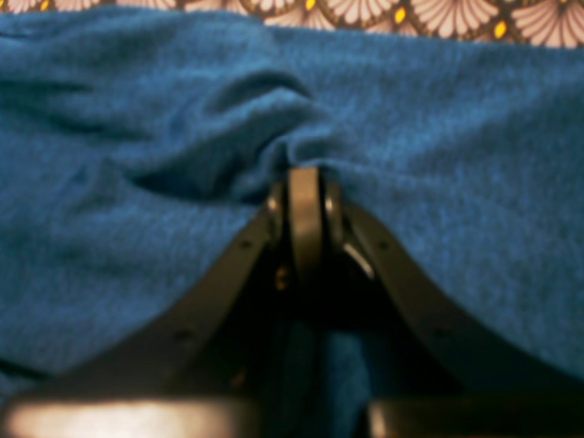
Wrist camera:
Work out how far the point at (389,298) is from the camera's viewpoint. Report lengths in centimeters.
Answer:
7 cm
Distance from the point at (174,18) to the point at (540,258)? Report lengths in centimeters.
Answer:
16 cm
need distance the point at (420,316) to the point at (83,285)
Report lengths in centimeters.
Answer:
12 cm
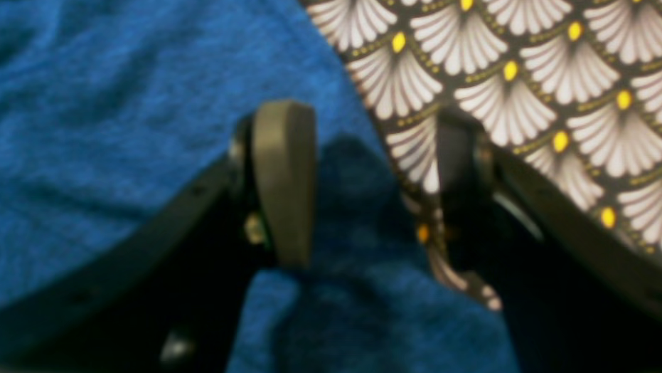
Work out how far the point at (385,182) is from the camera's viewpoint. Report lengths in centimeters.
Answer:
12 cm
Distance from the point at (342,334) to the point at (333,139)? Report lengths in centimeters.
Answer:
6 cm
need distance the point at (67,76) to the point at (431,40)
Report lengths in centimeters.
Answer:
12 cm
